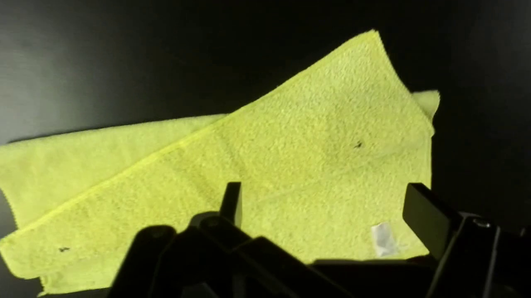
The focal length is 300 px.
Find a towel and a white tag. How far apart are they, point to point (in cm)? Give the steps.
Towel: at (306, 140), depth ~ 25.6 cm
White tag: at (383, 239), depth ~ 28.2 cm
Offset across the image ~ 11.8 cm
Depth offset = 28.2 - 25.6 = 2.6 cm
Straight-line distance = sqrt(offset across the image**2 + depth offset**2) = sqrt(11.8**2 + 2.6**2) = 12.1 cm
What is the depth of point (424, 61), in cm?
25.7
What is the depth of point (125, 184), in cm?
25.2
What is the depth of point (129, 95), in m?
0.246
